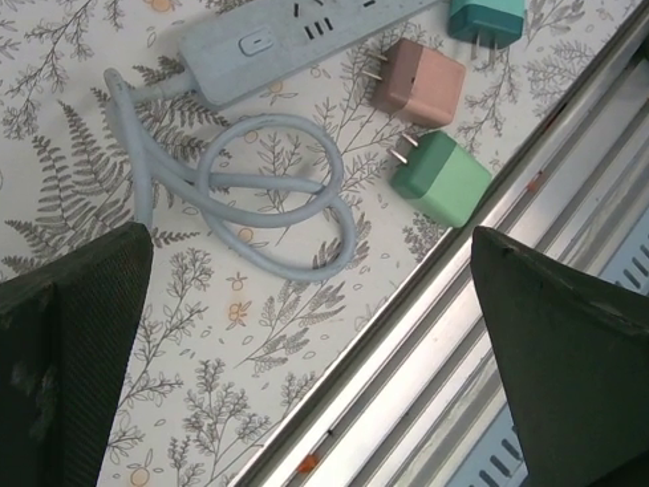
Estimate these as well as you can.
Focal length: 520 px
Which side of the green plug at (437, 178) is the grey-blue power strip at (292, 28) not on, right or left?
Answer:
right
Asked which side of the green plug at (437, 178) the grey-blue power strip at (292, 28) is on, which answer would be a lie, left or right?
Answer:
right
